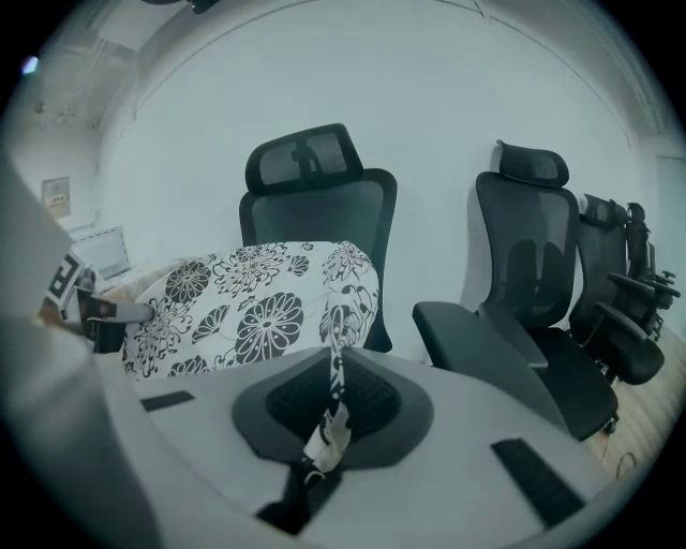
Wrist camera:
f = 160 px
### So how far away from us is pixel <473, 397> in this picture?
around 4.6 centimetres

### Length of the straight line joining pixel <391, 122> and pixel <202, 183>?
around 72.1 centimetres

### how far behind pixel <459, 202>, depth-wise, is pixel <211, 156>?
around 18.8 centimetres

### For this image, is the camera closer to pixel <202, 183> or not, when compared with pixel <391, 122>?
no

### Say the depth of pixel <443, 400>.
around 5.2 centimetres

### i need the depth for pixel <259, 130>
around 43.5 centimetres

